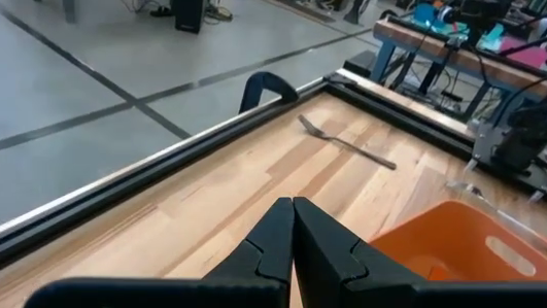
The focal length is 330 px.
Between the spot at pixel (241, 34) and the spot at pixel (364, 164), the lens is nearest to the spot at pixel (364, 164).
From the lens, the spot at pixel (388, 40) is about 5.2 ft away.
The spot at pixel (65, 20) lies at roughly 9.4 ft from the camera.
